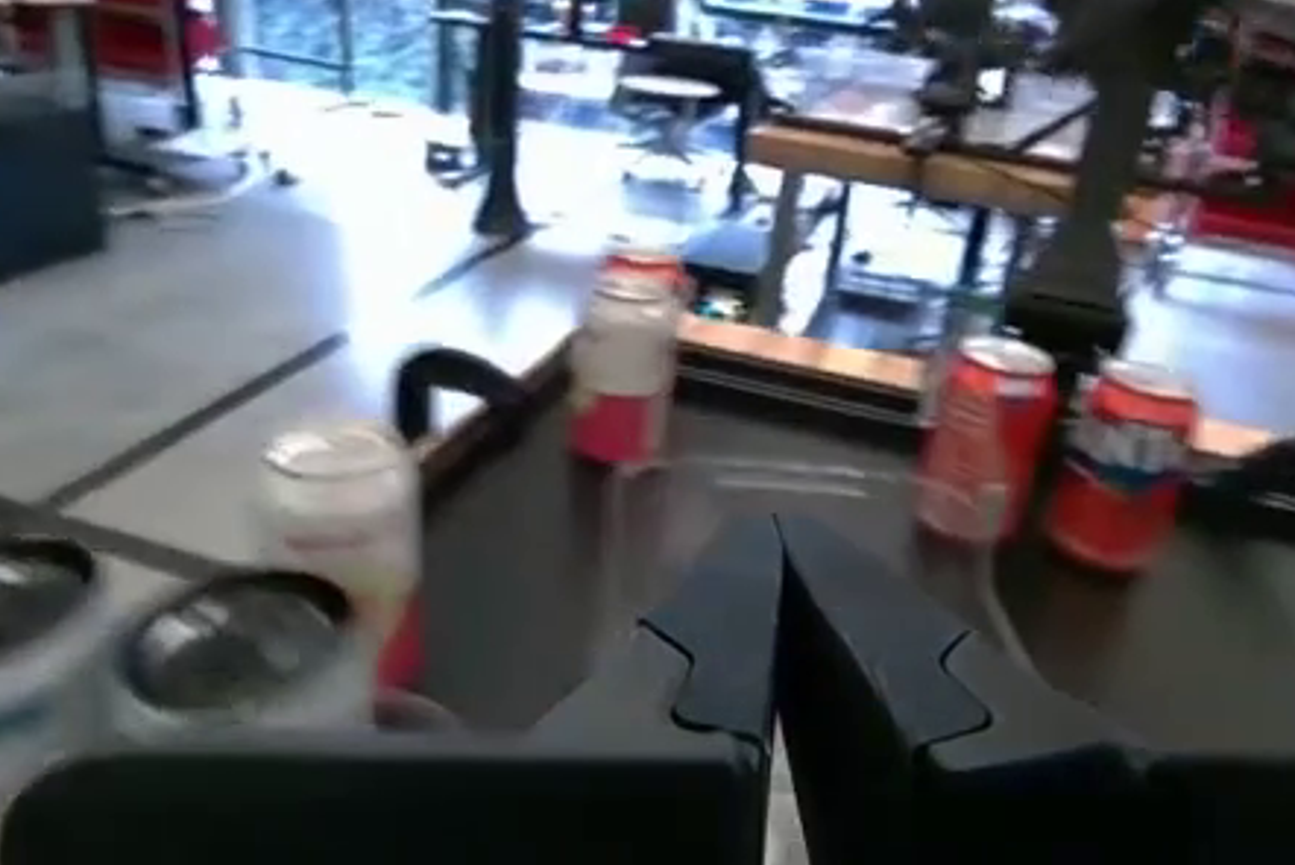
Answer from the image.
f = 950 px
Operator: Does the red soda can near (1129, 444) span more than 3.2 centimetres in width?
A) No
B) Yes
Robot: B) Yes
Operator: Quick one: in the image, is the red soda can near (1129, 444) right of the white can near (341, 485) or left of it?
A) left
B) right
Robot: B) right
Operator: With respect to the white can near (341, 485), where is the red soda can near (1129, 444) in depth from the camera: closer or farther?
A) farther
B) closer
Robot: A) farther
